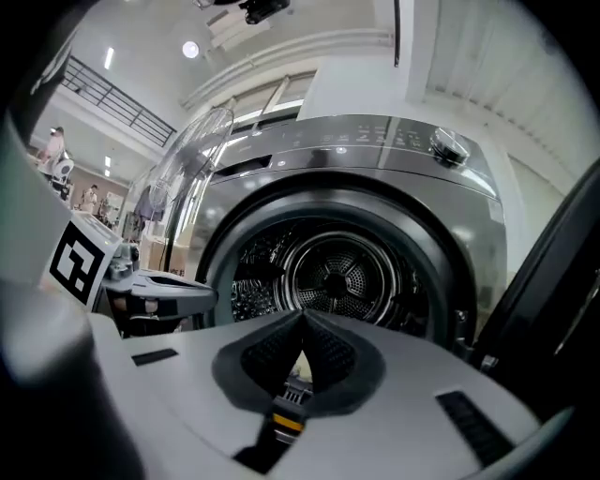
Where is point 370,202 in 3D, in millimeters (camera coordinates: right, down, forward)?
(90, -48, 172)

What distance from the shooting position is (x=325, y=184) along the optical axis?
198 mm

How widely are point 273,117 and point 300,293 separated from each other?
251.1 cm

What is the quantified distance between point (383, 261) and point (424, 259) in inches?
18.26

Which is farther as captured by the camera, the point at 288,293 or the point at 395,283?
the point at 288,293

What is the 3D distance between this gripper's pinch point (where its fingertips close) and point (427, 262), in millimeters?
171

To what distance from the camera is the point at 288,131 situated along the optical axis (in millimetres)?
237

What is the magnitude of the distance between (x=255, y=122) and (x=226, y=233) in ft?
8.767

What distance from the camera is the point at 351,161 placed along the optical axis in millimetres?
180

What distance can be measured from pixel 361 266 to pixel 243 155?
0.590 metres

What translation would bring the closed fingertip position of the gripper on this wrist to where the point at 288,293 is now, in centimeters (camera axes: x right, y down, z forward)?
(-6.2, 21.0, 54.5)

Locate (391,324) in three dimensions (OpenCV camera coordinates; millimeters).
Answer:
(362, 351, 469)

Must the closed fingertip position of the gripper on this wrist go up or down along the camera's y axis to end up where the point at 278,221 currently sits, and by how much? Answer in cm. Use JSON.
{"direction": "up", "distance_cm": 8.1}

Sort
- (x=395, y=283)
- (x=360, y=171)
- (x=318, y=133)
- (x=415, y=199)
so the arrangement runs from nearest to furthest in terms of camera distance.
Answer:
(x=415, y=199) → (x=360, y=171) → (x=318, y=133) → (x=395, y=283)

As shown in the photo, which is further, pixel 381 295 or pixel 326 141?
pixel 381 295

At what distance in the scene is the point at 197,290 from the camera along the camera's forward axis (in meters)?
0.133

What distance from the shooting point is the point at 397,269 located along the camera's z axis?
0.514 meters

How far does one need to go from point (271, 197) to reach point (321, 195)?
0.084 m

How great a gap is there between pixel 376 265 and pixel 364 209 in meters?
0.487

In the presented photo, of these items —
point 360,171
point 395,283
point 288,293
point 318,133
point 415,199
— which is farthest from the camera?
point 288,293

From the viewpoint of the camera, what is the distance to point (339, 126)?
0.200 metres

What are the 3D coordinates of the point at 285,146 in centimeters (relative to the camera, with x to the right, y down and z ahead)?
(-3.1, -16.8, 22.9)

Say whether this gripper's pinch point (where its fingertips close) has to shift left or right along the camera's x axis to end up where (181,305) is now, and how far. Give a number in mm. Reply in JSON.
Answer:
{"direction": "left", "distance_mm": 118}

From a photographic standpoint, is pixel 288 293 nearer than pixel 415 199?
No

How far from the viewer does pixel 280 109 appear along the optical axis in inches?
70.71

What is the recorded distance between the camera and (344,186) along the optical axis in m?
0.188

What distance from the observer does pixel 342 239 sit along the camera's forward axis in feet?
2.073
